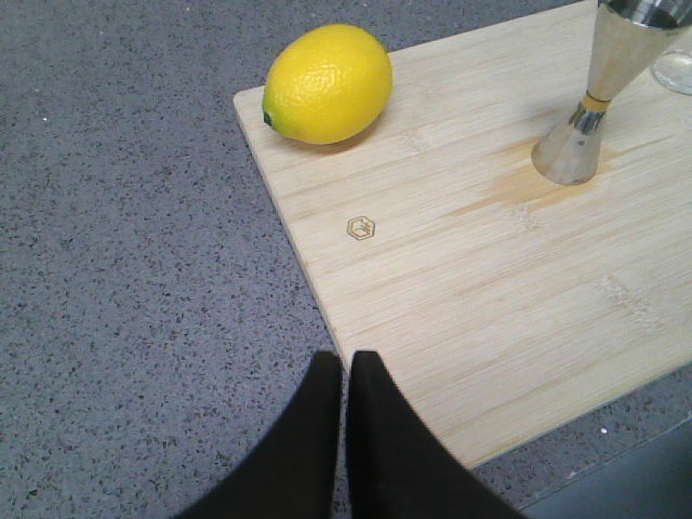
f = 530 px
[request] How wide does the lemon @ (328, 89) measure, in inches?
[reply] Approx. 3.0 in
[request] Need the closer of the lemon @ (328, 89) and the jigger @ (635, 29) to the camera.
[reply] The jigger
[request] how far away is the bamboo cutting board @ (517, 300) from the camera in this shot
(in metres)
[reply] Approx. 0.290 m
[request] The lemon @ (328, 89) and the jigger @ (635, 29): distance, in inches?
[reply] Approx. 6.0 in
